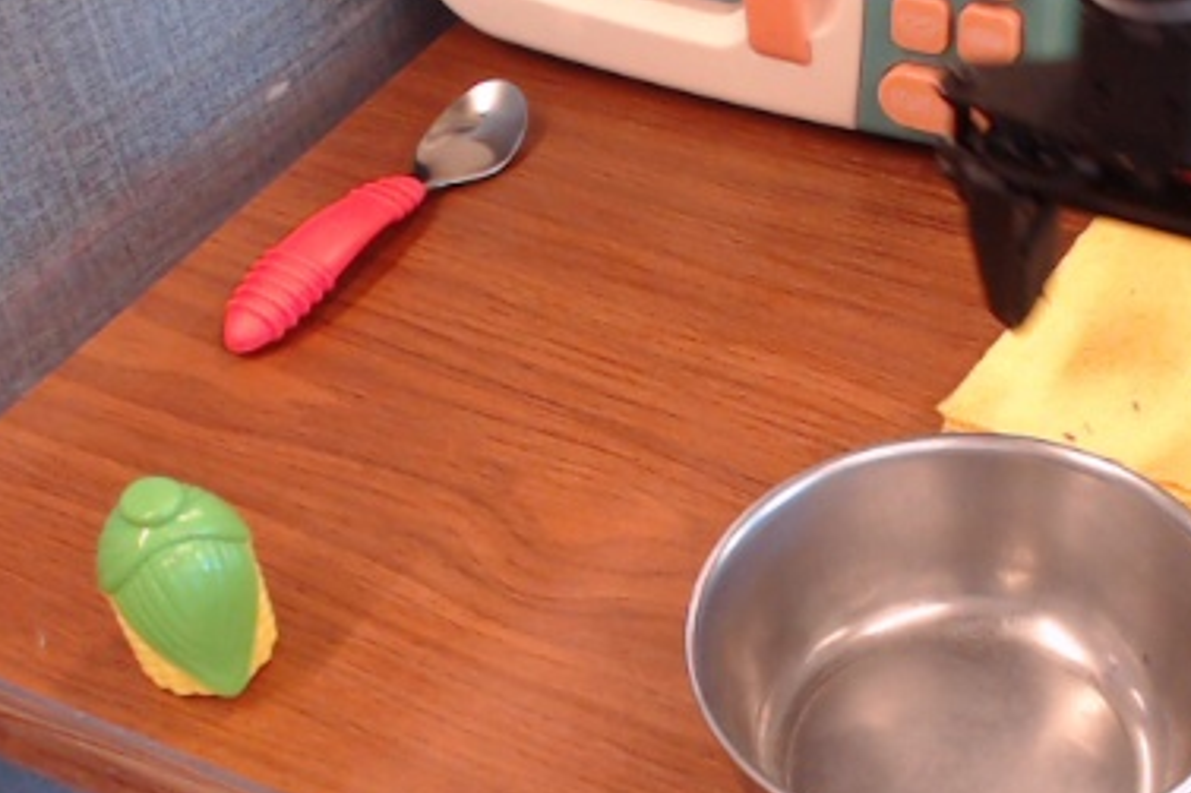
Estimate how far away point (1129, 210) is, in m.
0.45
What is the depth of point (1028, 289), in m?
0.49
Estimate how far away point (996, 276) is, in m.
0.48
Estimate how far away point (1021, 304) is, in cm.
48.7
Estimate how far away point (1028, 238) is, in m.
0.47
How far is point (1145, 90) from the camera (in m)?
0.42
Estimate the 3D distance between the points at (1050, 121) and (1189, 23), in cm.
5.2
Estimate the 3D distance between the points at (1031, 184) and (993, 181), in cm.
1.3
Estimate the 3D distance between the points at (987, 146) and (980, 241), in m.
0.03
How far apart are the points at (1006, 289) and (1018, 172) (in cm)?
3.5
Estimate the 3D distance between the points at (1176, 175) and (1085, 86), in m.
0.04
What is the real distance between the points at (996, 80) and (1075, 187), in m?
0.03
